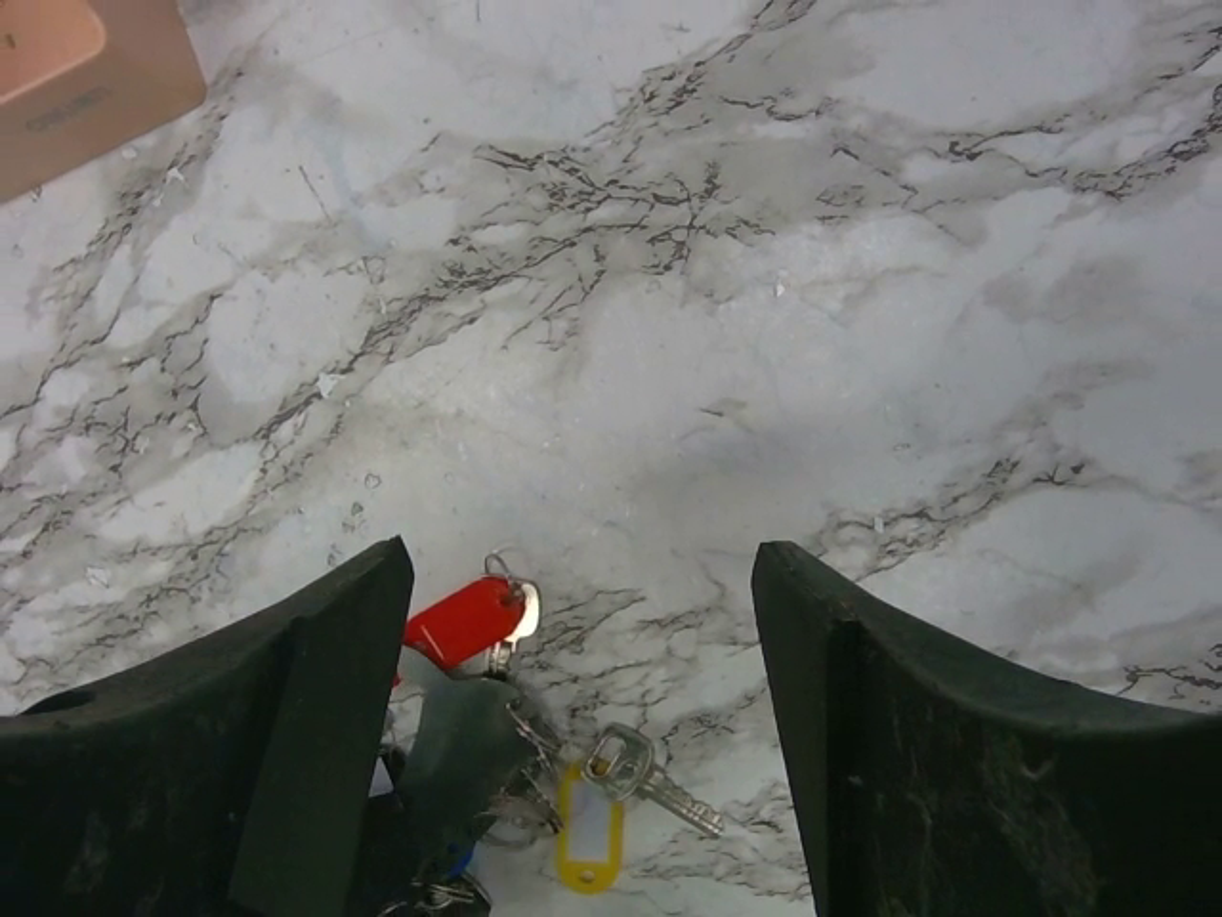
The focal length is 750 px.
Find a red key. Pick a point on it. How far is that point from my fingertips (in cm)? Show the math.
Where the fingertips would meet: pixel (580, 554), depth ≈ 14.9 cm
Red key: pixel (472, 619), depth ≈ 25.5 cm
Forward = object depth − fingertip depth = 25.5 − 14.9 = 10.6 cm
Right of the fingertips ≈ -4.1 cm
Down from the fingertips ≈ 3.5 cm
Total distance = √(forward² + right² + down²) = √(10.6² + (-4.1)² + 3.5²) = 11.9 cm
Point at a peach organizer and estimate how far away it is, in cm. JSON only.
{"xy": [96, 71], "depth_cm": 22.3}
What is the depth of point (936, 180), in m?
0.222
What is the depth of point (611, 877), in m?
0.263
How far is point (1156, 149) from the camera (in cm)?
21.2
